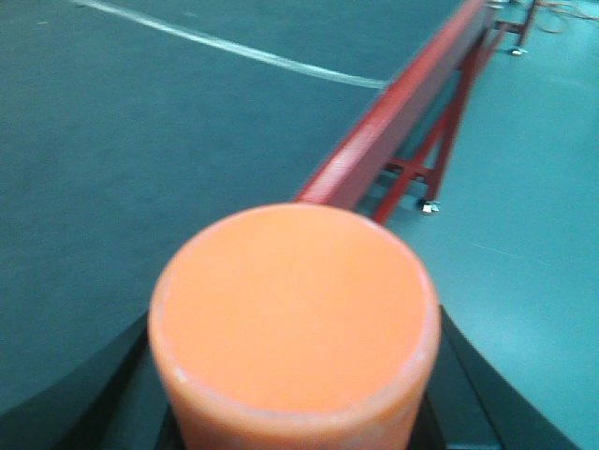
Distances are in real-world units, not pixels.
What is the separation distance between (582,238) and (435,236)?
0.639 metres

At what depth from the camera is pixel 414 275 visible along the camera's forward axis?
0.280 ft

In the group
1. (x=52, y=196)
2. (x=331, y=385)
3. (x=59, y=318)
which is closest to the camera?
(x=331, y=385)

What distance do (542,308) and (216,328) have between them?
1953mm

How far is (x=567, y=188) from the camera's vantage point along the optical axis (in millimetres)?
2217

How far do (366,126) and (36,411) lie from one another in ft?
1.883

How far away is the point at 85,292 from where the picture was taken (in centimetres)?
39.2

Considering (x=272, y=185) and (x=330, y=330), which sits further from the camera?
(x=272, y=185)

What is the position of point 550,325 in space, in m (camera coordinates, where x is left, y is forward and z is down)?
(-0.953, 1.694, 0.441)

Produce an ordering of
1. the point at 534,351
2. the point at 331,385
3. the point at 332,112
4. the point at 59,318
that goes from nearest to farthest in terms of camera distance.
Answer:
1. the point at 331,385
2. the point at 59,318
3. the point at 332,112
4. the point at 534,351

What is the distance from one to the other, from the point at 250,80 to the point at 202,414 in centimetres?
68.7

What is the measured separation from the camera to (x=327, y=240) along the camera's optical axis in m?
0.093

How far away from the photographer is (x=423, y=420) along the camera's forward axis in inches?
3.23

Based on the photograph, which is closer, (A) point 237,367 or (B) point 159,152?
(A) point 237,367

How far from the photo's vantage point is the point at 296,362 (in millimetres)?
72

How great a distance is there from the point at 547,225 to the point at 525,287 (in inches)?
15.47

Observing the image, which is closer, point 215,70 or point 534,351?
point 215,70

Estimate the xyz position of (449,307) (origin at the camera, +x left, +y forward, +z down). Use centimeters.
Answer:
(-61.0, 176.0, 39.2)

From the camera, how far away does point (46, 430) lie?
66 millimetres

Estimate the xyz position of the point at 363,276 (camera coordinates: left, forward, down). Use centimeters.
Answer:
(-1.4, 8.5, 1.3)

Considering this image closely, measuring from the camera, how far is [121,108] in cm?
64.8

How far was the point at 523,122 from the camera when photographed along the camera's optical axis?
2600 millimetres
